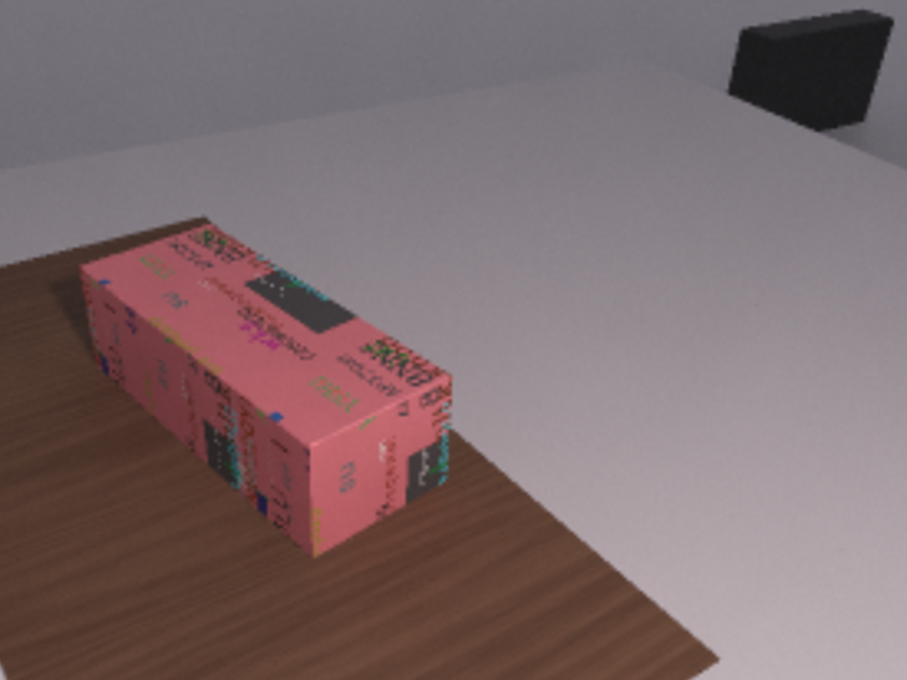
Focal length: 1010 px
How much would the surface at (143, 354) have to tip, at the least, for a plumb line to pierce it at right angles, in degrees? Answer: 90 degrees.
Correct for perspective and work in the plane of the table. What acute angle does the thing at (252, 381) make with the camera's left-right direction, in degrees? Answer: 46 degrees.
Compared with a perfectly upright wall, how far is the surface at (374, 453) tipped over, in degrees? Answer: 0 degrees.
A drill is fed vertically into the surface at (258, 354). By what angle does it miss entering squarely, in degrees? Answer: 0 degrees.
